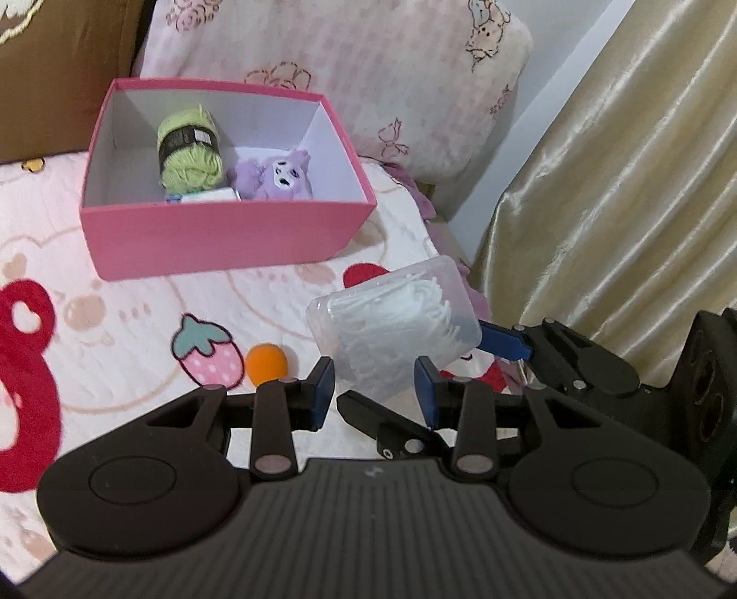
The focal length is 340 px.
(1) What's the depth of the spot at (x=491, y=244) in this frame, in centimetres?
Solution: The spot at (x=491, y=244) is at a depth of 66.8 centimetres.
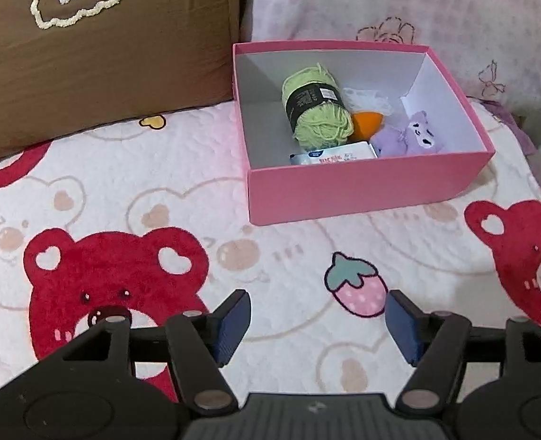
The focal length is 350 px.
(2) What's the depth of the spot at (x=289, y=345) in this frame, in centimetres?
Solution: The spot at (x=289, y=345) is at a depth of 30.5 centimetres.
